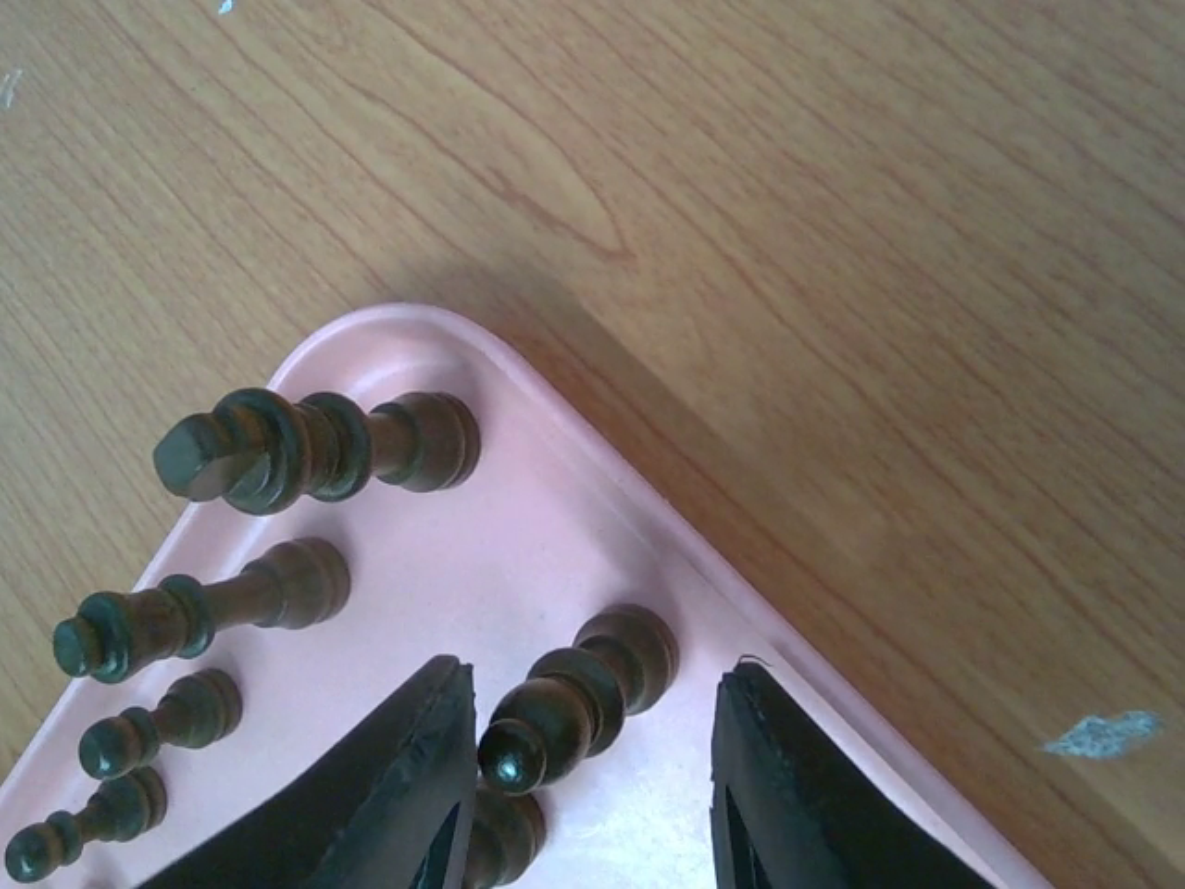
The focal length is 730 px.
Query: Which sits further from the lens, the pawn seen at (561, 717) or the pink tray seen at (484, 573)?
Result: pink tray
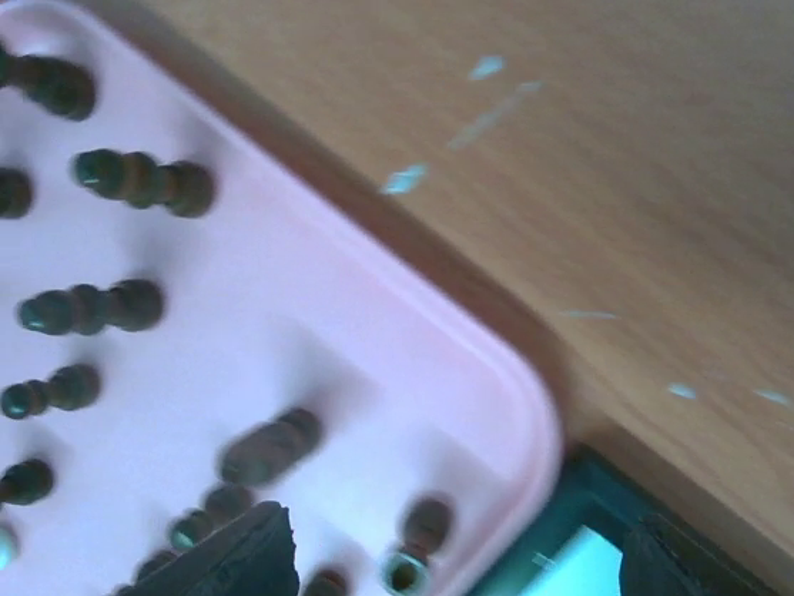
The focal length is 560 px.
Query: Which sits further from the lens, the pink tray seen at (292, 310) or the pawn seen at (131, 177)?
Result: pink tray
